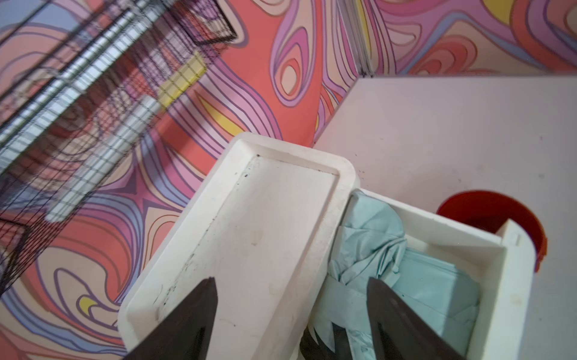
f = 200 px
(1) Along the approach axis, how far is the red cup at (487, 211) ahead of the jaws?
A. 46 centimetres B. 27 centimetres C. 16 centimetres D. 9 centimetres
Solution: C
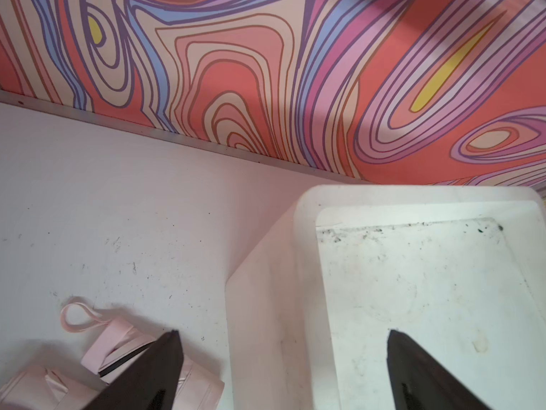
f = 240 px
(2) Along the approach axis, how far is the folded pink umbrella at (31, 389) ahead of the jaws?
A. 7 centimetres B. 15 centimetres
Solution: A
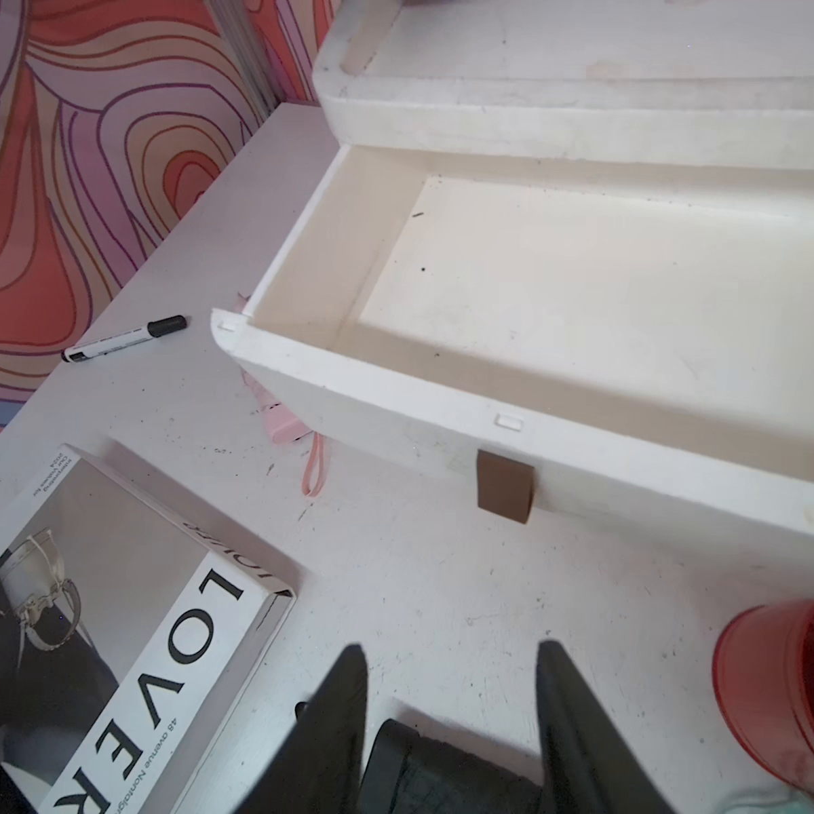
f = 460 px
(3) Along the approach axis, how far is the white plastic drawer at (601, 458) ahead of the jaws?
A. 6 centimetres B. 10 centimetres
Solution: A
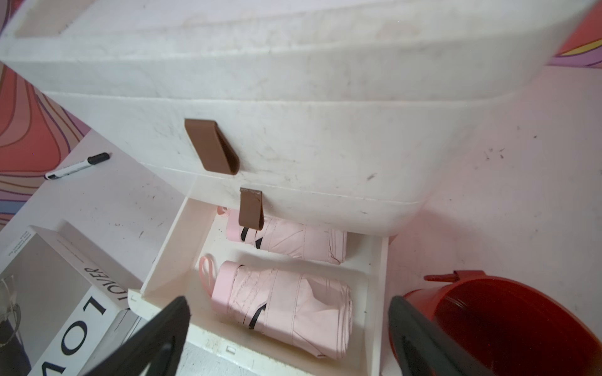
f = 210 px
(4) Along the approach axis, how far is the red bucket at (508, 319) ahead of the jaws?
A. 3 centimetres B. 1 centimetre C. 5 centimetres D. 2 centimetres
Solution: C
